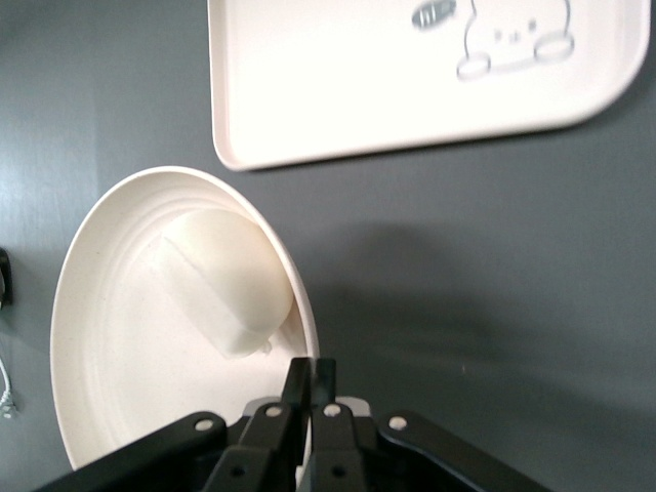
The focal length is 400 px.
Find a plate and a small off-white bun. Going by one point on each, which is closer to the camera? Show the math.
Plate: at (318, 79), depth ≈ 28.9 cm
Small off-white bun: at (217, 263), depth ≈ 15.5 cm
Compare the depths: 15.5 < 28.9
Closer to the camera: small off-white bun
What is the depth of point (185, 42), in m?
0.385
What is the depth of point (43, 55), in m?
0.588
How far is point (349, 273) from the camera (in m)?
0.289
